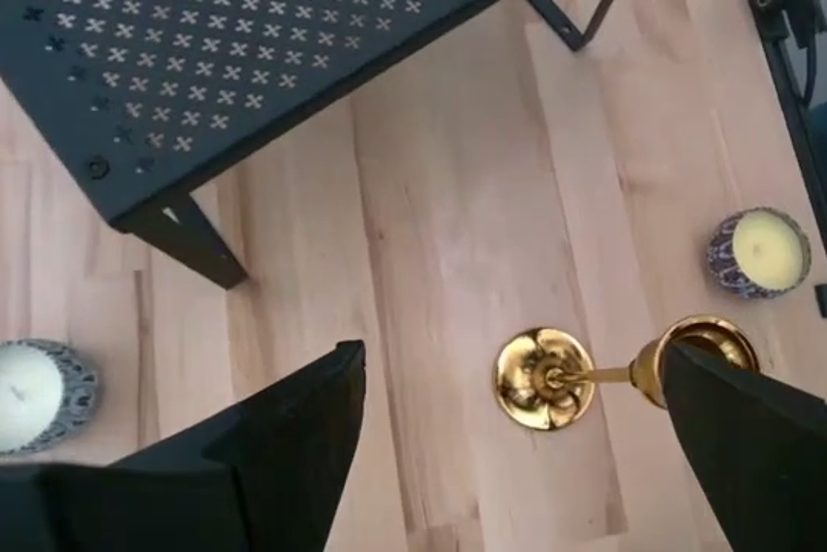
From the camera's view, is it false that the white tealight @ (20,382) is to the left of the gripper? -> no
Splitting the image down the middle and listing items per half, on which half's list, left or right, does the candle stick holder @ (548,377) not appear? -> left
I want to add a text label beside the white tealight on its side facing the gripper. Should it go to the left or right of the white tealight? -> right
